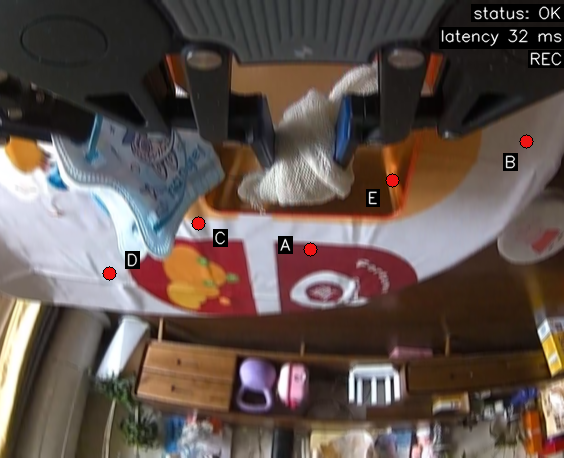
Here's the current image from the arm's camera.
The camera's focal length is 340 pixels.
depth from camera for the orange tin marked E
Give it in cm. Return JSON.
{"answer_cm": 32.8}
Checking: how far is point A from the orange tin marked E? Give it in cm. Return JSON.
{"answer_cm": 16.3}
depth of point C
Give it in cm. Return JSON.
{"answer_cm": 43.7}
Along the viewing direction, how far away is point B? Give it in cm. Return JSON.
{"answer_cm": 28.4}
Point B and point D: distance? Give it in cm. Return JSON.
{"answer_cm": 64.6}
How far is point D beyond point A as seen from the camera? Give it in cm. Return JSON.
{"answer_cm": 10.4}
